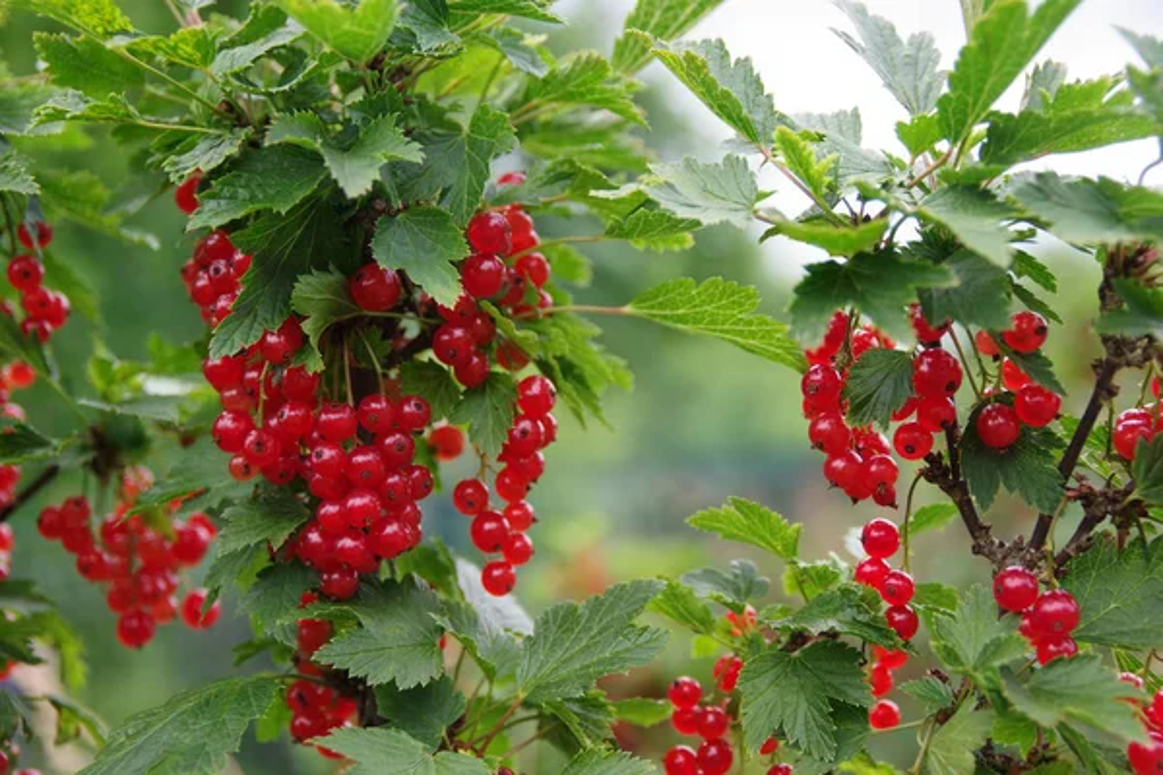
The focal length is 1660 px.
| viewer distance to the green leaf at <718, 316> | 402 mm |
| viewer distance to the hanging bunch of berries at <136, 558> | 506 mm |
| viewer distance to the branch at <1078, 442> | 353 mm |
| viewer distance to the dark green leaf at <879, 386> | 358 mm |
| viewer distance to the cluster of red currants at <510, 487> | 414 mm |
